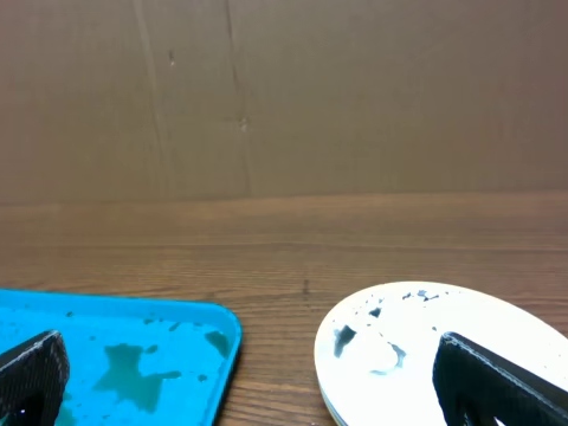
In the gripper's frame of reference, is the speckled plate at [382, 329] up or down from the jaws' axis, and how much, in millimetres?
down by 155
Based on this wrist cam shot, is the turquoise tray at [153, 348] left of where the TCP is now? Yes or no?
Yes
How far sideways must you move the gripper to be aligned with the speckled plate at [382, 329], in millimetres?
right by 113
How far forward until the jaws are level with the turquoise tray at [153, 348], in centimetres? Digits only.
19.7
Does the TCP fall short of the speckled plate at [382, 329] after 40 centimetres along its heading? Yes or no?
No
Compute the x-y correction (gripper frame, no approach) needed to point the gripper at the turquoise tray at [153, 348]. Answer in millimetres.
left by 89, down by 191
